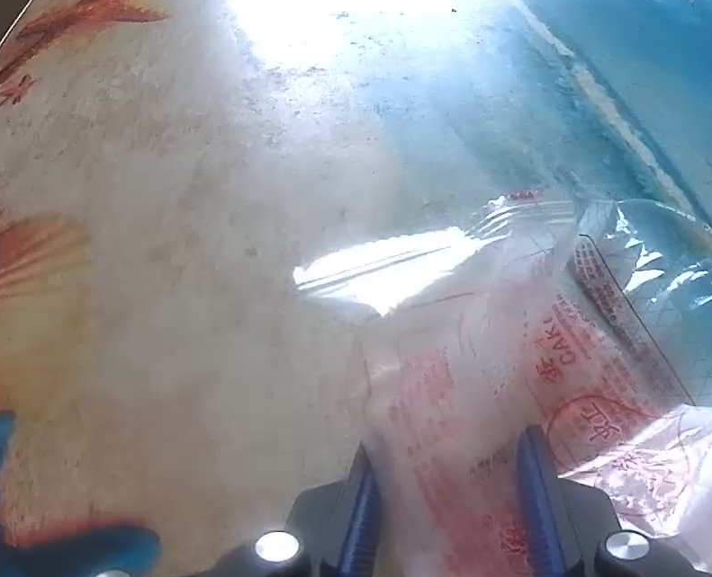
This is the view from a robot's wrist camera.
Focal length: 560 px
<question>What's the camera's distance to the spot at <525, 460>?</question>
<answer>About 11 centimeters.</answer>
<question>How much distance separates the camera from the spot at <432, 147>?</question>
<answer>About 20 centimeters.</answer>
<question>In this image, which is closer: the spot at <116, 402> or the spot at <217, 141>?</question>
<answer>The spot at <116, 402>.</answer>
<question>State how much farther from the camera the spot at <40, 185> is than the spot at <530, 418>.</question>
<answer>About 8 centimeters.</answer>
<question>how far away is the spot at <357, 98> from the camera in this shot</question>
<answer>About 22 centimeters.</answer>
